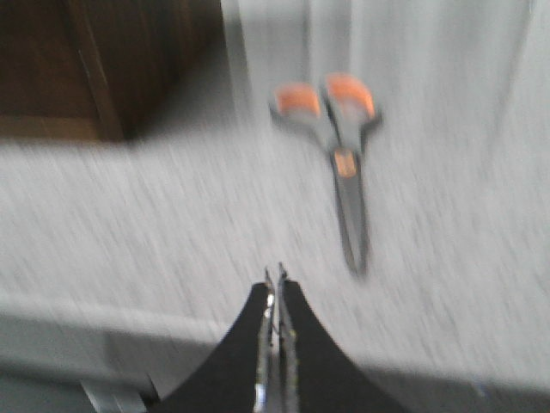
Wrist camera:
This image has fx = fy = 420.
(1) How far across, left or right, is the scissors at (x=339, y=122) from the jaws? Roughly is fine.
Solution: Right: 4 cm
(2) you need to point at the scissors at (x=339, y=122) - up or down in your camera picture?
Solution: Up
(3) tcp to the scissors at (x=339, y=122) along the approach axis, how far
Roughly is fine.
Solution: 19 cm
